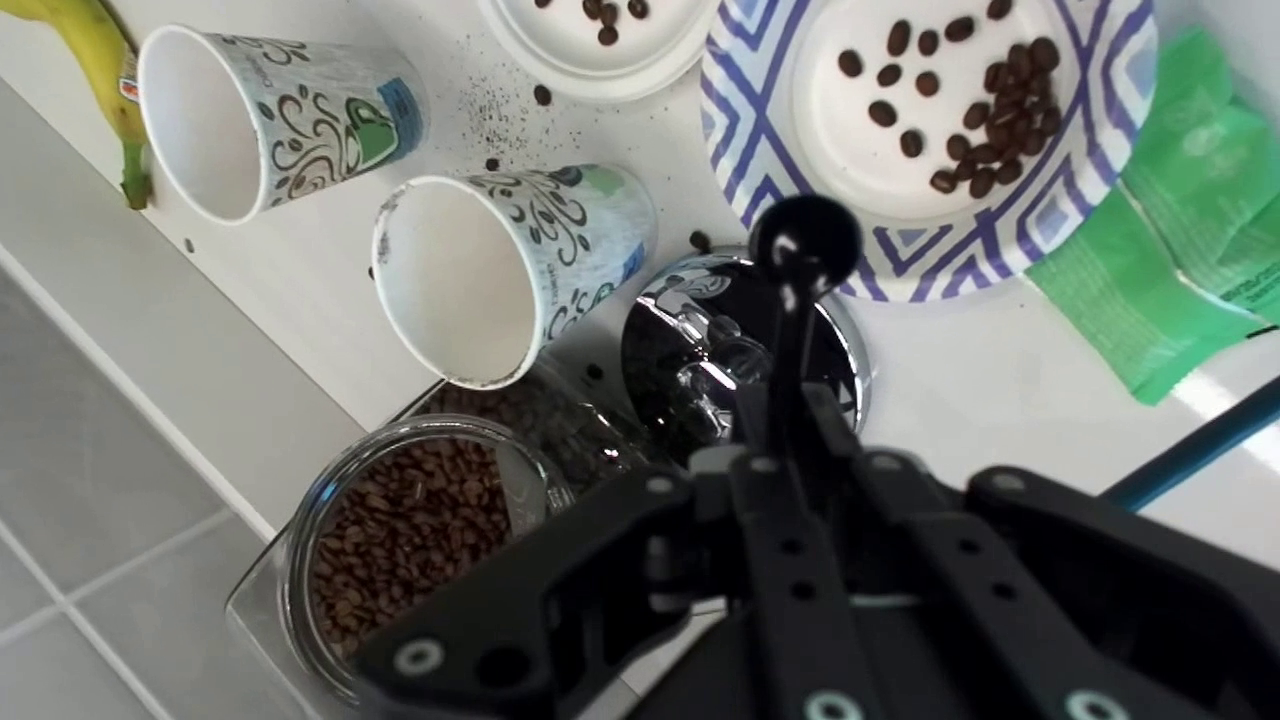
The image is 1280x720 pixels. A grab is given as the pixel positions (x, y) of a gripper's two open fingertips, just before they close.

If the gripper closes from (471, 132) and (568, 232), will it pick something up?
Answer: No

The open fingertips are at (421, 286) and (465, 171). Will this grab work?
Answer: No

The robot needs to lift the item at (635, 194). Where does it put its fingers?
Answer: [[471, 144], [598, 331]]

